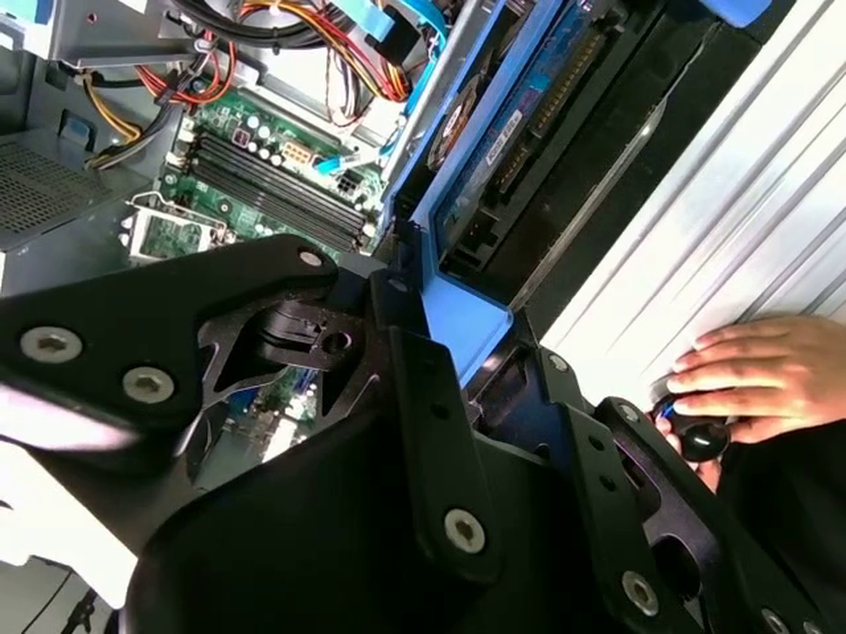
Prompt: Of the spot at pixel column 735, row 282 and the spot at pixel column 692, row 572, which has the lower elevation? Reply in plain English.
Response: The one that's lower is the spot at pixel column 735, row 282.

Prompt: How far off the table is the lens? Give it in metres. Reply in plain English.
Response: The lens's height over the table is 0.391m.

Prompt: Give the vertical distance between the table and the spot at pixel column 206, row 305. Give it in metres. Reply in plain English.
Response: Measured up from the table, the spot at pixel column 206, row 305 is at 0.320m.

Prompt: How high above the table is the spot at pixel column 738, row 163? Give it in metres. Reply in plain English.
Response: Relative to the table, the height of the spot at pixel column 738, row 163 is 0.000m.

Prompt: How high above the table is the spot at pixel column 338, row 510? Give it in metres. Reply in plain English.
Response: Measured up from the table, the spot at pixel column 338, row 510 is at 0.344m.

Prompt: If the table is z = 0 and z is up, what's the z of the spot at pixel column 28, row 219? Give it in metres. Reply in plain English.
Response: Measured up from the table, the spot at pixel column 28, row 219 is at 0.115m.

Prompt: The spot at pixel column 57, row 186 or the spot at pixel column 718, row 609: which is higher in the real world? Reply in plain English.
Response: The one that's higher is the spot at pixel column 718, row 609.

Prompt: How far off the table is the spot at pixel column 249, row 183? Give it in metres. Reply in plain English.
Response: Relative to the table, the height of the spot at pixel column 249, row 183 is 0.017m.

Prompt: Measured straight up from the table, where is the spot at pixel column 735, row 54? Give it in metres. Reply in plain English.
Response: Measured up from the table, the spot at pixel column 735, row 54 is at 0.171m.

